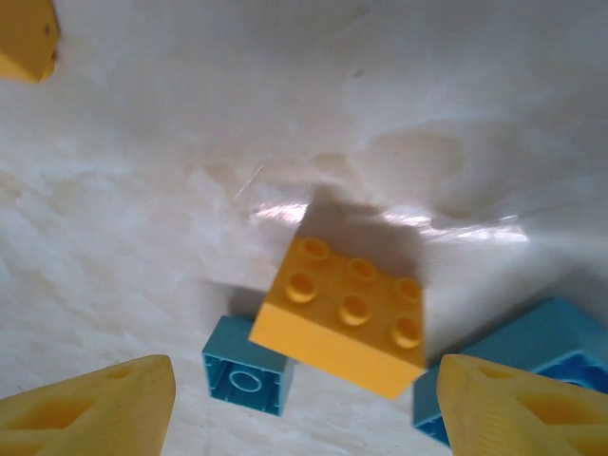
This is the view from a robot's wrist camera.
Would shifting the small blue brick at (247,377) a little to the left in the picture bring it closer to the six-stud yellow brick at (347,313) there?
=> no
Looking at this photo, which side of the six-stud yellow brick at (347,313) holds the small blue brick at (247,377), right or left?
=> left
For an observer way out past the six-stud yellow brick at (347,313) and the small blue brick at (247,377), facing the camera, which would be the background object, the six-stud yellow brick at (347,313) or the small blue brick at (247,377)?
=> the six-stud yellow brick
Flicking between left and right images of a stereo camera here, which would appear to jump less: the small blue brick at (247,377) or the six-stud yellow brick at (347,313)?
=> the small blue brick
